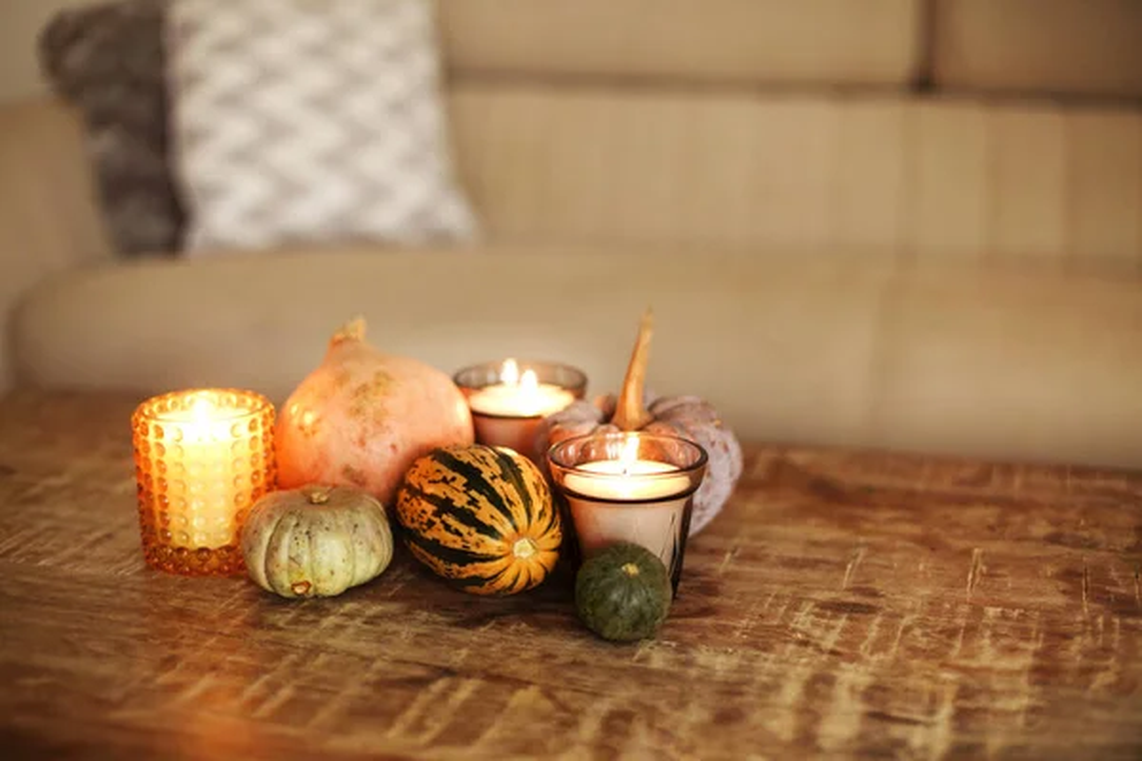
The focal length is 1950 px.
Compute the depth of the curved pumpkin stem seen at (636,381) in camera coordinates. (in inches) about 40.8 inches
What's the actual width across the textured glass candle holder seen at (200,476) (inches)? about 2.8 inches
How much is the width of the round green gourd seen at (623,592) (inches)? about 1.8 inches
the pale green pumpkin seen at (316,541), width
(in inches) about 2.9 inches
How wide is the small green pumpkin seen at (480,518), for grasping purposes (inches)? about 3.4 inches
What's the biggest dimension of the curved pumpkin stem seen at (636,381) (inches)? about 2.5 inches
